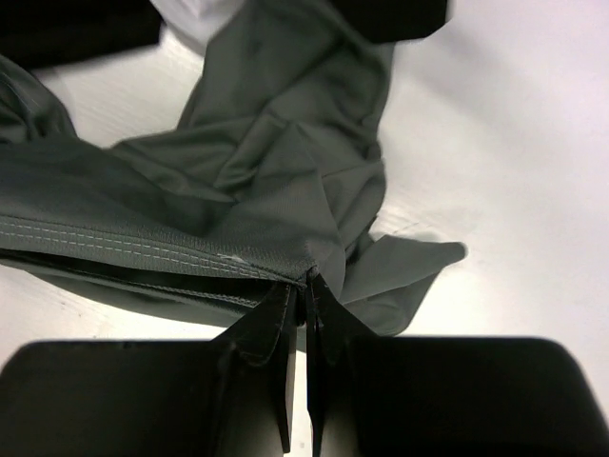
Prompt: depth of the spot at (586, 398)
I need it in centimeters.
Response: Around 3.0 centimeters.

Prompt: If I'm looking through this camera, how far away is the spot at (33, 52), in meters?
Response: Estimated at 0.252 meters.

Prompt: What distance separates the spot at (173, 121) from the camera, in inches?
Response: It's 10.9 inches away.

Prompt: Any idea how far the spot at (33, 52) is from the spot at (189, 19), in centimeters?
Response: I'd say 10.8 centimeters.

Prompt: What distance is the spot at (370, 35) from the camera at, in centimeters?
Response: 13.4 centimeters.

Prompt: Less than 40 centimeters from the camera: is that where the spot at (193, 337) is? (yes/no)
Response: yes

